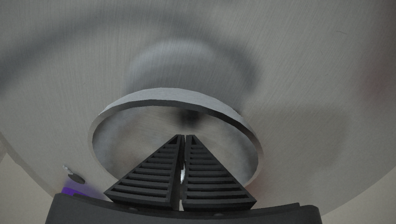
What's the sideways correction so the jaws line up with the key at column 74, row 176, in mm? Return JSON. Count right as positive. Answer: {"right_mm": -171}
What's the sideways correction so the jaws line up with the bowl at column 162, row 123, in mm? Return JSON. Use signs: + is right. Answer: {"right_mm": -16}
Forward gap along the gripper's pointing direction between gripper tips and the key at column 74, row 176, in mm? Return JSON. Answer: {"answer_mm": 9}
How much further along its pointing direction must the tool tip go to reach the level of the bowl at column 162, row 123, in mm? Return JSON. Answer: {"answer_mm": 7}
